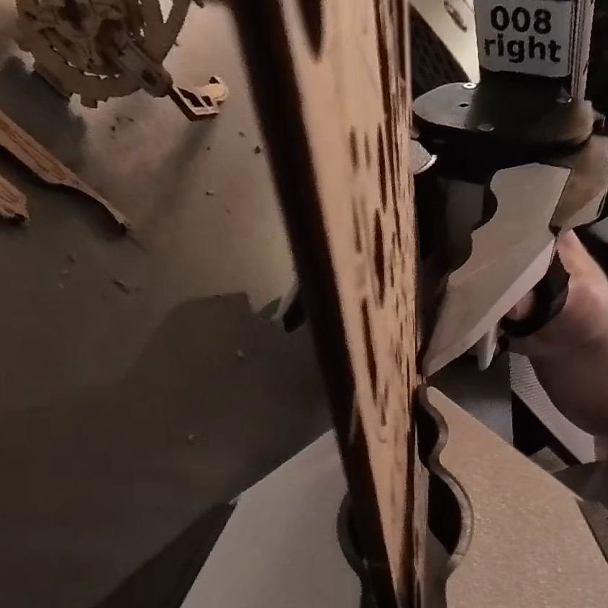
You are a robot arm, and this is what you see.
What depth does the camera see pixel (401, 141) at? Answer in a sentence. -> The depth is 0.116 m.
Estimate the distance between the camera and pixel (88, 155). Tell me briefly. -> Depth: 0.221 m.
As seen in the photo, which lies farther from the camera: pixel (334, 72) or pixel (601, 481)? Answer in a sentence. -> Pixel (601, 481) is further away.
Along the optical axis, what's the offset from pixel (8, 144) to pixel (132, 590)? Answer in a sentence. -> Depth difference is -0.121 m.
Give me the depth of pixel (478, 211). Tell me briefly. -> Approximately 0.237 m.
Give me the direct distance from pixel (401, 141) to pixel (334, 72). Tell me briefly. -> Roughly 0.068 m.
